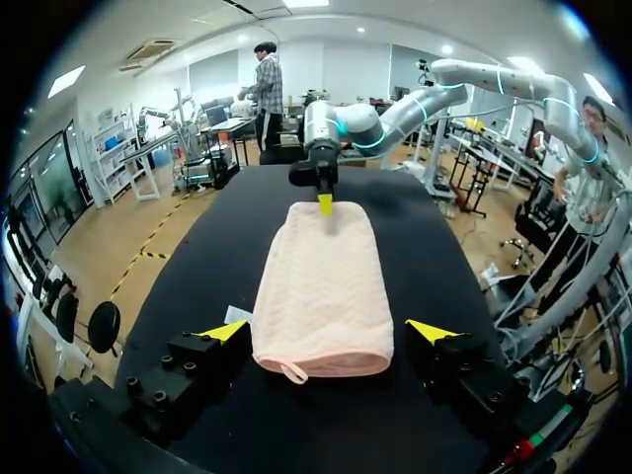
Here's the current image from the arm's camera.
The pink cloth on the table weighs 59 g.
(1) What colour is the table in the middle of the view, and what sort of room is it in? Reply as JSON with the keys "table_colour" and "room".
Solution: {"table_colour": "black", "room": "robotics lab or workshop"}
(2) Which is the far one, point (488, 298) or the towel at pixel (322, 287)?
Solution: point (488, 298)
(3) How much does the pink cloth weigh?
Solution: The pink cloth weighs 59 g.
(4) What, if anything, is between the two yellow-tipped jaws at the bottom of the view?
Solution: The near end of a pink cloth
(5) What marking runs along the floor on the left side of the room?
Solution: Yellow and black striped tape
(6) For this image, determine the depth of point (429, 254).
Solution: 40.7 cm
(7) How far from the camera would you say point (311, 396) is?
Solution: 21.3 cm
